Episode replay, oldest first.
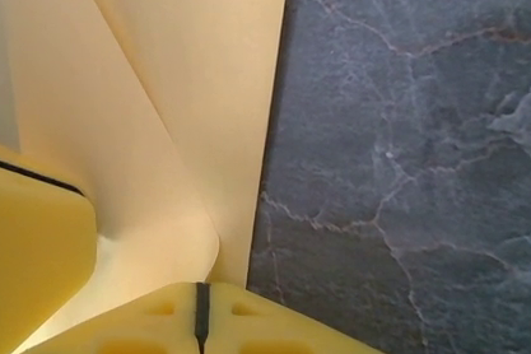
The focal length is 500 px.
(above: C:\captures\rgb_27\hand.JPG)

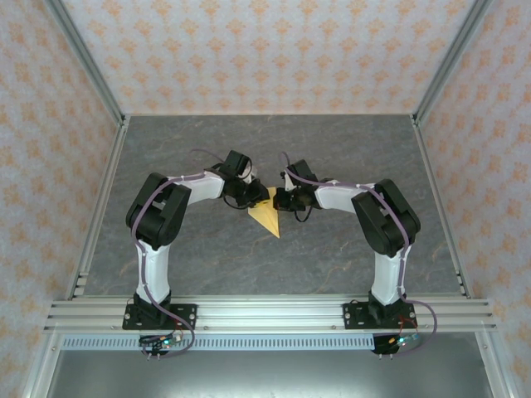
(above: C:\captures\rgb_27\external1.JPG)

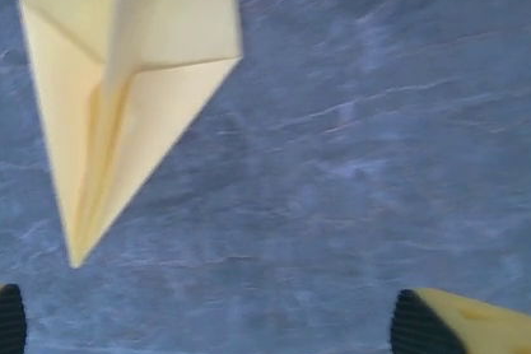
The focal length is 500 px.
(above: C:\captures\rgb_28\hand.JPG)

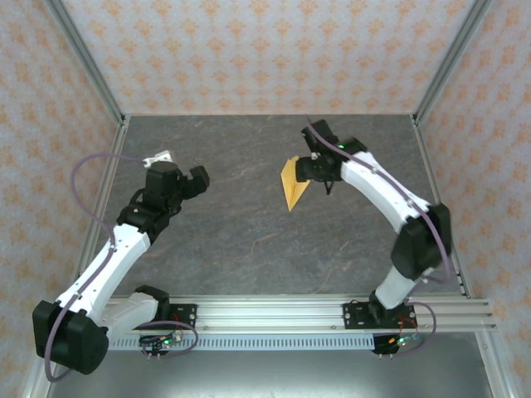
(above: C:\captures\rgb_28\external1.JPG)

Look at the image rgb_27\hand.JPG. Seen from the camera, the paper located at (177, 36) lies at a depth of 0.10 m.
